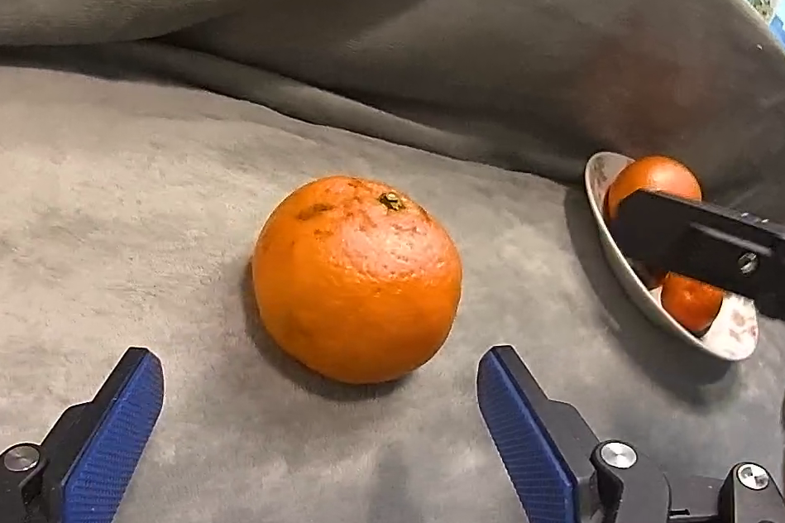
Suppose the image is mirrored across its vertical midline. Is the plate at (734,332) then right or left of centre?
Left.
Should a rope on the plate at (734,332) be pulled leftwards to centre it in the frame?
Yes.
